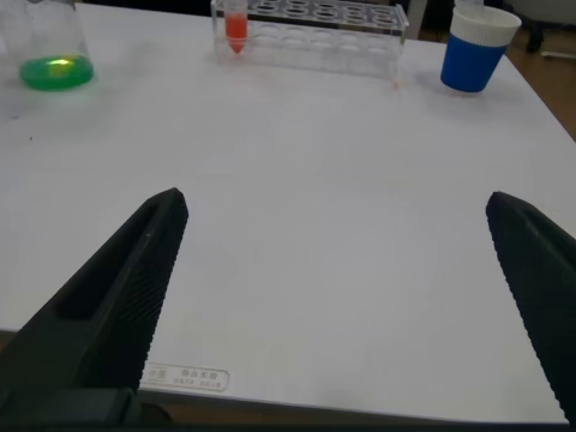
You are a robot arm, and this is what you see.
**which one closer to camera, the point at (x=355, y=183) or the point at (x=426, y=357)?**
the point at (x=426, y=357)

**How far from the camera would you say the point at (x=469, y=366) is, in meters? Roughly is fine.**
0.23 meters

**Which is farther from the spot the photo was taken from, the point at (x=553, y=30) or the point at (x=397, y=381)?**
the point at (x=553, y=30)

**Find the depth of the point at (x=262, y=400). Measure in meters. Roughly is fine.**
0.21 meters

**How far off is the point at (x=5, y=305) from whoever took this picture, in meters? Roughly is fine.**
0.24 meters

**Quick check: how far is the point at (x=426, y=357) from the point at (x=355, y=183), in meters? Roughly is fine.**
0.17 meters

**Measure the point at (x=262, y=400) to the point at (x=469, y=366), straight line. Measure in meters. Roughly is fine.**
0.13 meters

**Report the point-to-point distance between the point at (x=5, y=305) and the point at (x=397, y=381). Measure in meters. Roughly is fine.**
0.24 meters

